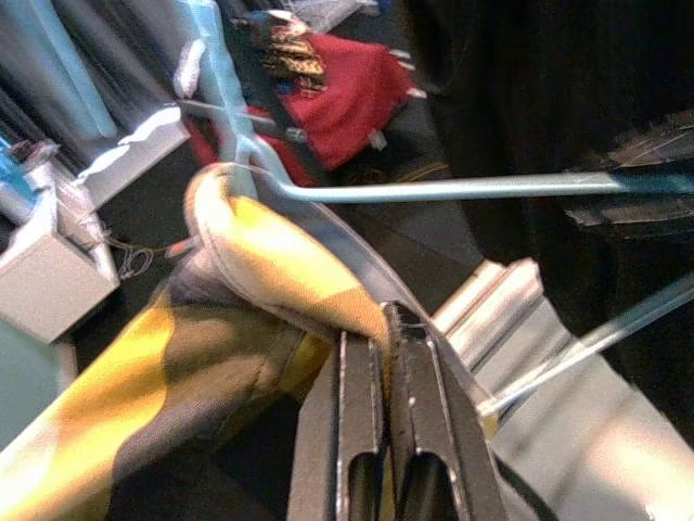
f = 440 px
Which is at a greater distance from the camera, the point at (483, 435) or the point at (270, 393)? point at (270, 393)
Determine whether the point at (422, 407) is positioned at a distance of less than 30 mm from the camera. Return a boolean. False
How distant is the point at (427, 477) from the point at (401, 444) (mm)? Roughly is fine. 7
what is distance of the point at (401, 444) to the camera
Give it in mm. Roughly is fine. 72
